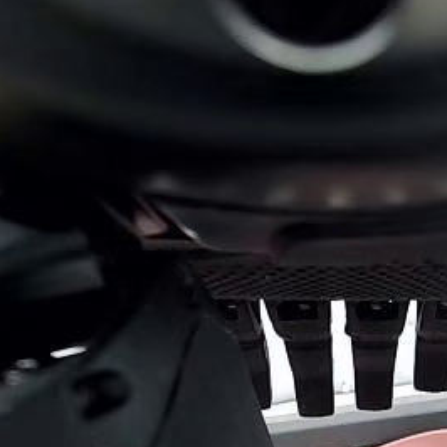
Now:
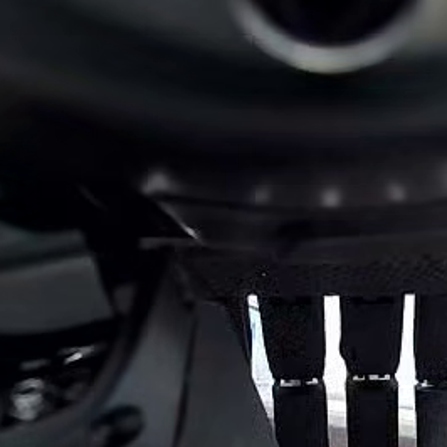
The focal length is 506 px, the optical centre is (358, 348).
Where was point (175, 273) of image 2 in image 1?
on the gripper
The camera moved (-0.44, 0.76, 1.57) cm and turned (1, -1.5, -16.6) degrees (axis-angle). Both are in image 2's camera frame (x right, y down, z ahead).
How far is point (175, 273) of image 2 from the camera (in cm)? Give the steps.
In image 1: it moves with the camera, so can't triangulate
Depth by eye ≈ 6.2 cm
